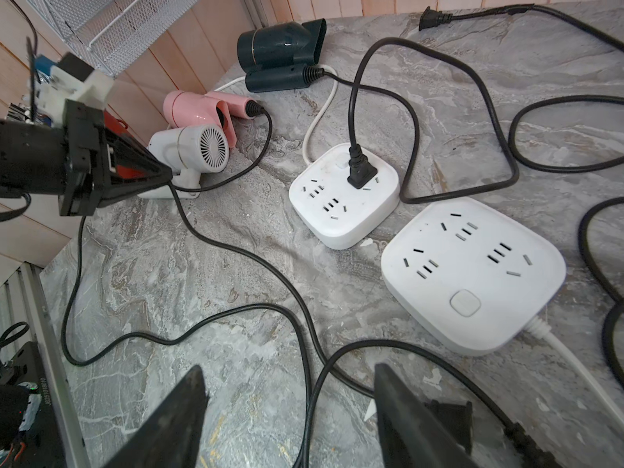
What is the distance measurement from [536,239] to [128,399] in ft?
1.311

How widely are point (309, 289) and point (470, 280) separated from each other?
0.137 meters

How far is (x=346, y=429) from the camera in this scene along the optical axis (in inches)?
8.04

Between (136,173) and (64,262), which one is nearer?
(136,173)

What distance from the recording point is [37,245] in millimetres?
475

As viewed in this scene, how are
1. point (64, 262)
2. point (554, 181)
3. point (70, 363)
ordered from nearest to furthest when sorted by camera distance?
point (554, 181)
point (70, 363)
point (64, 262)

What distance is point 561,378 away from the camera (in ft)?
0.608

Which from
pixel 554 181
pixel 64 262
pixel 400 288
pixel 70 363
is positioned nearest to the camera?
pixel 400 288

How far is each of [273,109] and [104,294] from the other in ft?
1.229

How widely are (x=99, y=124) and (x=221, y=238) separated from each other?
0.557ft

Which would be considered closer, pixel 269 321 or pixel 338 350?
pixel 338 350

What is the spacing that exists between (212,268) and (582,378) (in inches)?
12.88

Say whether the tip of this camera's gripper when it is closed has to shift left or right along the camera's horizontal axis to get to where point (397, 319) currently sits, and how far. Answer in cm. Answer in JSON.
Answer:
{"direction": "right", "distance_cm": 7.9}

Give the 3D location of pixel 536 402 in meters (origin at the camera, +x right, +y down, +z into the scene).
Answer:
(0.144, 0.102, 0.183)

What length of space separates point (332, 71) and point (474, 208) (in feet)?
1.051

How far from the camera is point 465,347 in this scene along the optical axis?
18.5cm

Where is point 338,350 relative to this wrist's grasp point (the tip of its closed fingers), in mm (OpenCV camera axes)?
(29, 43, 130)

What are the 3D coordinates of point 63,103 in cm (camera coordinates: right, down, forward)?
(-21.3, -10.4, 20.5)

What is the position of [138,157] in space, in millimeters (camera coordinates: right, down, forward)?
(-172, -70, 244)

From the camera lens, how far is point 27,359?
0.325 metres

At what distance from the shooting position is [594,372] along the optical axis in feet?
0.603

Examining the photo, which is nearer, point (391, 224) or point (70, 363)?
point (391, 224)

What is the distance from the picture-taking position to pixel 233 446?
0.221m

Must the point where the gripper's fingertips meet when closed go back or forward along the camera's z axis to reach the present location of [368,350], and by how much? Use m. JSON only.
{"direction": "forward", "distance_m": 0.130}

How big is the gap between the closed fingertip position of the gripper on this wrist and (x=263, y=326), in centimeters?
17.7

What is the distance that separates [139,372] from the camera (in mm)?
282

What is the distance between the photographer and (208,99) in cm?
39.6
